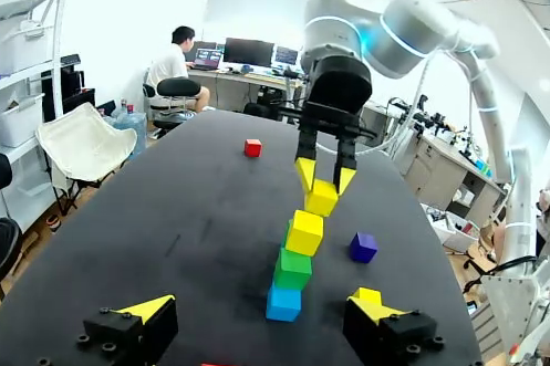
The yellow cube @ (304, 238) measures 3.1cm across.
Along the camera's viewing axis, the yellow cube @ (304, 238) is 21.9cm out.
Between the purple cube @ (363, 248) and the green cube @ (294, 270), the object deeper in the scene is the purple cube.
